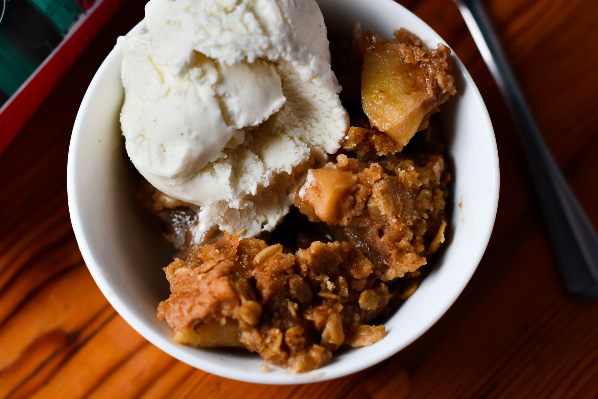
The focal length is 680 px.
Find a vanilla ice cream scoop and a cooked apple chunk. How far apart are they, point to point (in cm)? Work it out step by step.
Vanilla ice cream scoop: at (229, 91), depth ~ 16.3 cm
Cooked apple chunk: at (402, 81), depth ~ 17.4 cm
Gap across the image ~ 4.4 cm
Depth gap = 17.4 - 16.3 = 1.1 cm
Total distance = sqrt(gap across the image**2 + depth gap**2) = sqrt(4.4**2 + 1.1**2) = 4.5 cm
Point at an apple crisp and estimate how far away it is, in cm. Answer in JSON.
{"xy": [328, 224], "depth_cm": 17.4}
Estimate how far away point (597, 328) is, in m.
0.217
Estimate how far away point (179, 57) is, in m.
0.160
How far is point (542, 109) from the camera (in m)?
0.230
